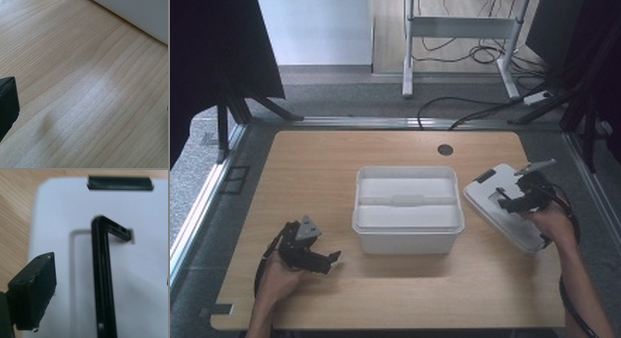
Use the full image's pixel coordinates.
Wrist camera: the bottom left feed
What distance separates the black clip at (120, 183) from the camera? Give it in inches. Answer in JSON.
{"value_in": 7}

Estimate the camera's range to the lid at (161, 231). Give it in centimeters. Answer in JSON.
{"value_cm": 18}

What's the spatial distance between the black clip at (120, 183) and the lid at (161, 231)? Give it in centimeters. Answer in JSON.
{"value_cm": 7}

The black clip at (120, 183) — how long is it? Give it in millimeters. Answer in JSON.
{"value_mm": 79}

